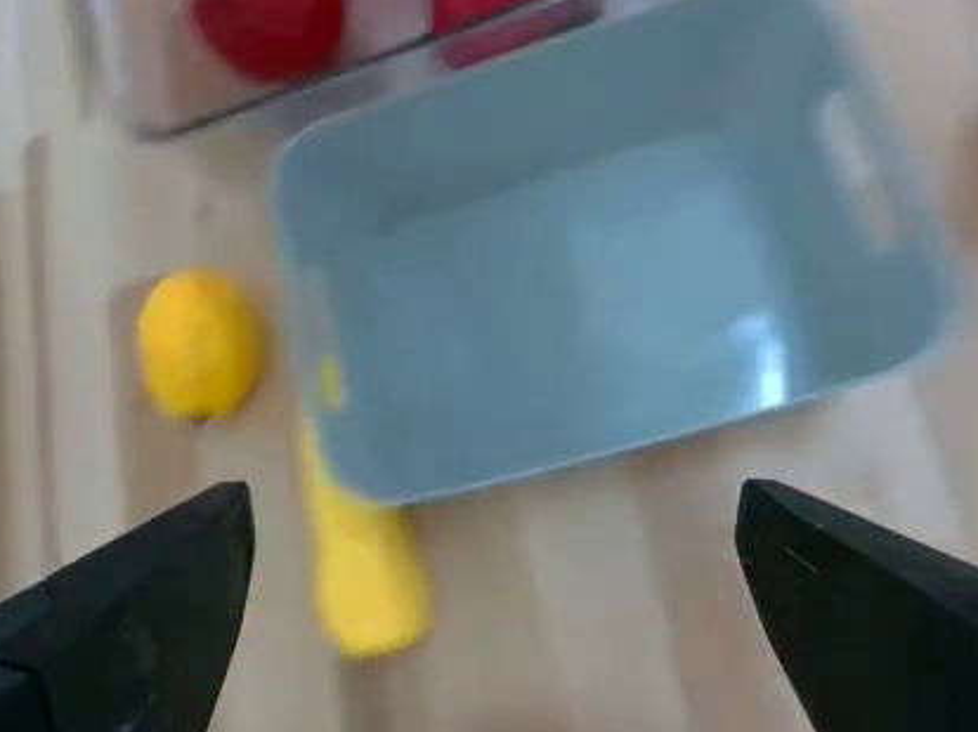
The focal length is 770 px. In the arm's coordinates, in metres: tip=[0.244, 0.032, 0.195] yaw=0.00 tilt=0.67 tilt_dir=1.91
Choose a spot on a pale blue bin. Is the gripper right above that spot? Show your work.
Pale blue bin: pixel (613, 237)
Where the gripper would land: (582, 575)
Error right in the image ≈ 0.020 m
Error up in the image ≈ 0.136 m
Image right, in the arm's axes = (cos(yaw), sin(yaw)) = (cos(0.00), sin(0.00)) = (1.000, 0.000)
Image up, in the arm's axes = (-sin(yaw), cos(yaw)) = (0.000, 1.000)
Move = error right × image right + error up × image up = 0.020 × (1.000, 0.000) + 0.136 × (0.000, 1.000) = (0.020, 0.136) m
Target = tip + move = (0.244, 0.032) + (0.020, 0.136) = (0.264, 0.168) m
Length of the move = √(0.020² + 0.136²) = 0.137 m
Lined up (within 0.02 m)? 0.137 ≥ 0.02, so no
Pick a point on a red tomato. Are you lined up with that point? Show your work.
Red tomato: pixel (265, 1)
Where the gripper would land: (582, 575)
Error right in the image ≈ -0.112 m
Error up in the image ≈ 0.228 m
Image right, in the arm's axes = (cos(yaw), sin(yaw)) = (cos(0.00), sin(0.00)) = (1.000, 0.000)
Image up, in the arm's axes = (-sin(yaw), cos(yaw)) = (0.000, 1.000)
Move = error right × image right + error up × image up = -0.112 × (1.000, 0.000) + 0.228 × (0.000, 1.000) = (-0.112, 0.228) m
Target = tip + move = (0.244, 0.032) + (-0.112, 0.228) = (0.132, 0.260) m
Length of the move = √((-0.112)² + 0.228²) = 0.254 m
Lined up (within 0.02 m)? 0.254 ≥ 0.02, so no
